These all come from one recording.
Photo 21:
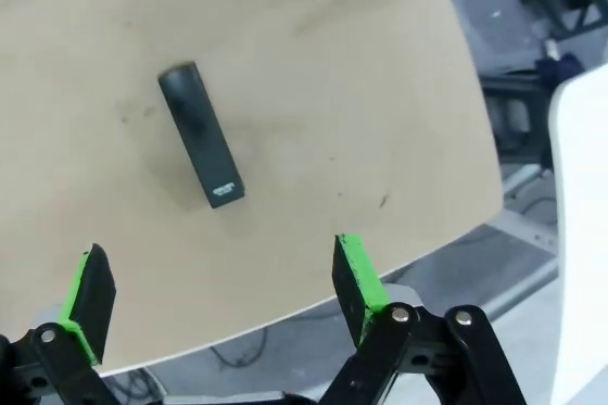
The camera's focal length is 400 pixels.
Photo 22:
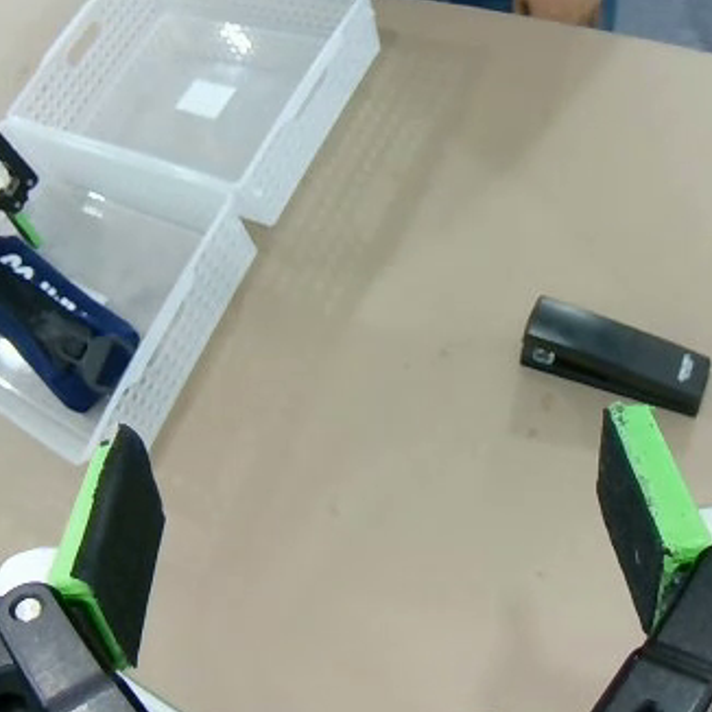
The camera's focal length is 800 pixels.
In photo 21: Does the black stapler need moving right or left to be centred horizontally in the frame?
right

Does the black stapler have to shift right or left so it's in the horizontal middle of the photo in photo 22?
left

